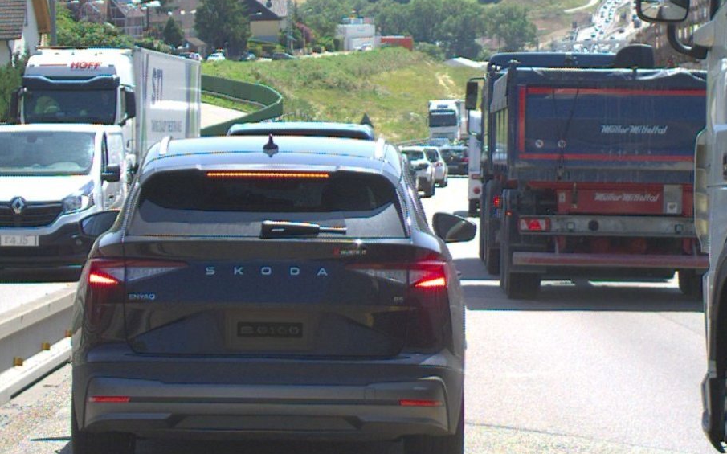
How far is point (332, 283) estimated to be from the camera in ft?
38.7

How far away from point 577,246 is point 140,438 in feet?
59.7

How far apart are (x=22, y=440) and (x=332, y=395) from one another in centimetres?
336

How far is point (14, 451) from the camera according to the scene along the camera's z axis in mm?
14180

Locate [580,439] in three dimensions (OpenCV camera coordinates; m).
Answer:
(1.18, 1.14, 15.01)

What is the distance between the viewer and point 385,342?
11812mm

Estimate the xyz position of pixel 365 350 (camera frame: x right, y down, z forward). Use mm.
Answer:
(7, 526, 11817)

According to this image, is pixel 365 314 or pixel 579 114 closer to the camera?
pixel 365 314

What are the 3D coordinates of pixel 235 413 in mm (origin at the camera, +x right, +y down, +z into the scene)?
(-545, 788, 11717)

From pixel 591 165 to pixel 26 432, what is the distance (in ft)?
44.9

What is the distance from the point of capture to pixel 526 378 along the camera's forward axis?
63.0 ft

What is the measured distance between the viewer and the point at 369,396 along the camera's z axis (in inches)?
459

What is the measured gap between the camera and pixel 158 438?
11.9 metres

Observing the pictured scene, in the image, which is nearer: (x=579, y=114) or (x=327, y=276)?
(x=327, y=276)

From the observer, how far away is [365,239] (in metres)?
11.8

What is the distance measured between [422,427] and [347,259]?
78 centimetres

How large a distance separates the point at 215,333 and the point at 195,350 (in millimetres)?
126

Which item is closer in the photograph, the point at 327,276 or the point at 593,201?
the point at 327,276

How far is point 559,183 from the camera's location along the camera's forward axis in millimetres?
28633

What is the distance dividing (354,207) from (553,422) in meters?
4.37

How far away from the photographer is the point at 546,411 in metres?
16.7
